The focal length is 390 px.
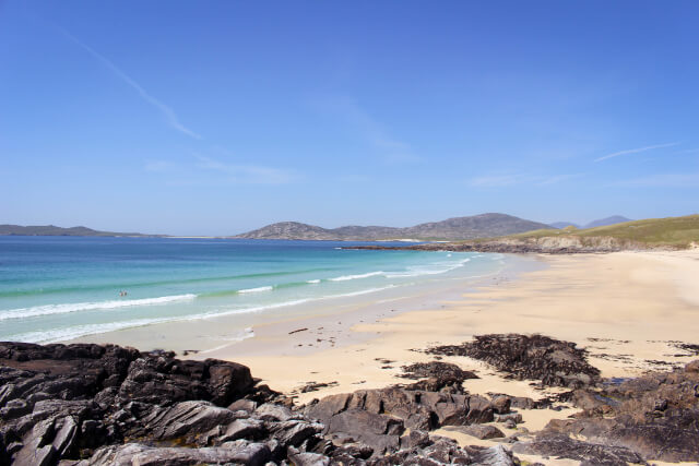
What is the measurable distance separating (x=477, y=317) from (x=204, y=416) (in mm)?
16332

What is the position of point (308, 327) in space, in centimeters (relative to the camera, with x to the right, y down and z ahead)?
(-189, 439, 1800)

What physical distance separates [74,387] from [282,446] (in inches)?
158

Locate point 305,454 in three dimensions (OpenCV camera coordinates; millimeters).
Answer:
(-632, 3170, 5574)

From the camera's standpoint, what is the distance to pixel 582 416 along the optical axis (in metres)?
7.47

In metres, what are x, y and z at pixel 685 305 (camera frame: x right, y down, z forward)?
(18.40, 3.95, 21.36)

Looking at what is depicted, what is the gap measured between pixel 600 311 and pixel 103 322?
80.9ft

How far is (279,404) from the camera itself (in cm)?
785

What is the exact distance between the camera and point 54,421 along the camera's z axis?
5531mm

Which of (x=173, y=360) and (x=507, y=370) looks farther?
(x=507, y=370)

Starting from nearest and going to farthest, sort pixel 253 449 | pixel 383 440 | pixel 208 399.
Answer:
1. pixel 253 449
2. pixel 383 440
3. pixel 208 399

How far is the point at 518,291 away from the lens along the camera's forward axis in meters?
29.4

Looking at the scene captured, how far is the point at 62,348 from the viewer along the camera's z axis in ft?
28.3

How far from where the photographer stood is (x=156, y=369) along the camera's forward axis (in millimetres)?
7926

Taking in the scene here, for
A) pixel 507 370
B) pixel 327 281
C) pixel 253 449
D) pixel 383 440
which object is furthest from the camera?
pixel 327 281

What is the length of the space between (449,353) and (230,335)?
29.4 ft

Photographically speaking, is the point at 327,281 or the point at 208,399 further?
the point at 327,281

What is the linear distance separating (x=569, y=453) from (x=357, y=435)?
3.27 m

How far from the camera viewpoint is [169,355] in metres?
9.53

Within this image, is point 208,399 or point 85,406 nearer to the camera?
point 85,406

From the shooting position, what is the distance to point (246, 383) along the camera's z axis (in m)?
8.56

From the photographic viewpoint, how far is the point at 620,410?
290 inches

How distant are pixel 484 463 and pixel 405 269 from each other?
1963 inches
